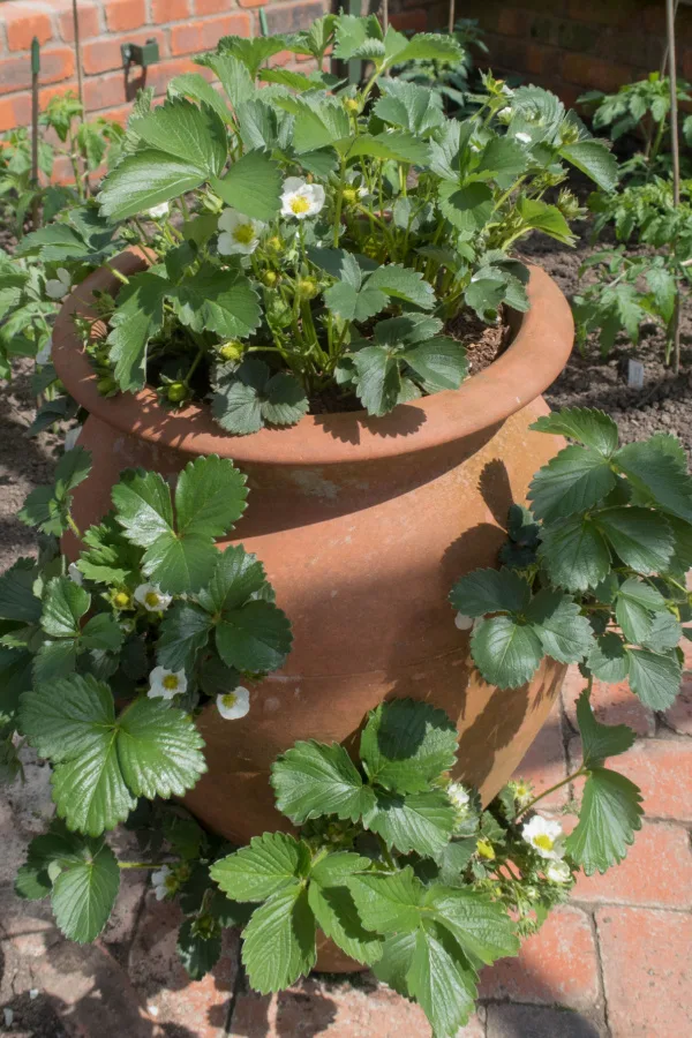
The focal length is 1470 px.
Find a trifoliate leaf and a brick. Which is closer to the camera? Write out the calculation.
Trifoliate leaf: at (108, 751), depth ≈ 96.0 cm
Brick: at (550, 965), depth ≈ 127.0 cm
Comparison: 96.0 < 127.0
Closer: trifoliate leaf
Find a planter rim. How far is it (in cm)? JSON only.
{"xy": [329, 429], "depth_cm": 101.0}
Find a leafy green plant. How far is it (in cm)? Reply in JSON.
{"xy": [322, 227], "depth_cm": 112.0}
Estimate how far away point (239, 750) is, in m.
1.078
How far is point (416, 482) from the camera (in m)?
1.043
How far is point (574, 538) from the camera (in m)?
0.992
